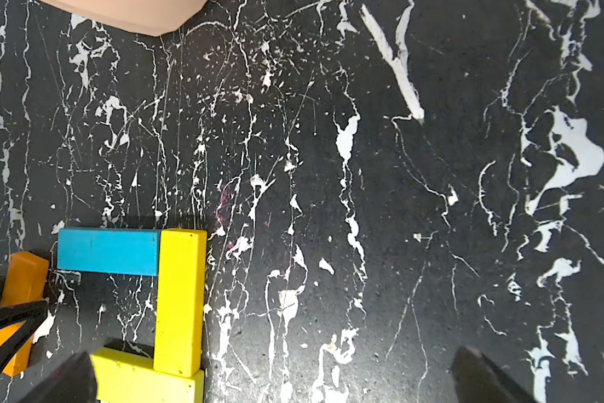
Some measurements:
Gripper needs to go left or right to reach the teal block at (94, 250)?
Left.
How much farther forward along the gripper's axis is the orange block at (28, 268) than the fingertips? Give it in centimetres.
16.4 centimeters.
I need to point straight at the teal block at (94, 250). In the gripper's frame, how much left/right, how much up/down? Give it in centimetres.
14.1 centimeters left / 9.3 centimeters down.
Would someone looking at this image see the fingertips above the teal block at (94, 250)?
No.
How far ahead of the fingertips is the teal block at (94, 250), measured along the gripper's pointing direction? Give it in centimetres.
15.7 centimeters.
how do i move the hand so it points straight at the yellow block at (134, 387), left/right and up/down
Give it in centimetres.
10.3 centimeters left / 16.2 centimeters down.
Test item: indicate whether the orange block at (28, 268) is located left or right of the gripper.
Left.
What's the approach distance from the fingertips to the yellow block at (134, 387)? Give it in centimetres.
10.2 centimeters.
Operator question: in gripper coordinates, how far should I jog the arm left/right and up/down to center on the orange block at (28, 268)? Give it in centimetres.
20.3 centimeters left / 11.7 centimeters down.
